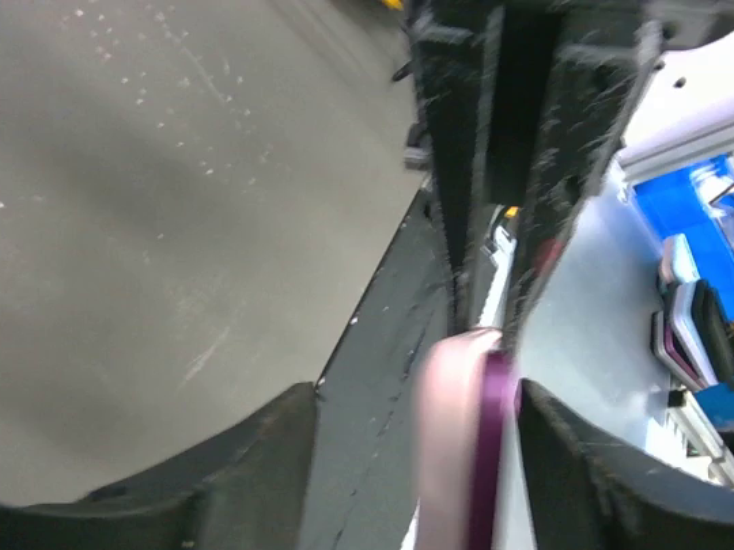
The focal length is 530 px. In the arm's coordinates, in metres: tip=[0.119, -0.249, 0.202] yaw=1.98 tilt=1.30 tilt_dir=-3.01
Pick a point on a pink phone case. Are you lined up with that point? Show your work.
Pink phone case: at (465, 387)
Where the gripper would land if it went straight down: (413, 395)
Gap right in the image ≈ -0.009 m (as if seen from straight overhead; perspective puts the point's pixel right of the landing spot)
Gap up in the image ≈ -0.004 m
Image right, in the arm's axes = (cos(yaw), sin(yaw)) = (cos(1.98), sin(1.98)) = (-0.398, 0.917)
Image up, in the arm's axes = (-sin(yaw), cos(yaw)) = (-0.917, -0.398)
Move = gap right * image right + gap up * image up = -0.009 * (-0.398, 0.917) + (-0.004) * (-0.917, -0.398) = (0.007, -0.007) m
Goal = tip + move = (0.119, -0.249) + (0.007, -0.007) = (0.126, -0.256) m
Length of the move = sqrt(0.007^2 + (-0.007)^2) = 0.010 m
Lined up (within 0.02 m)? 0.010 < 0.02, so yes
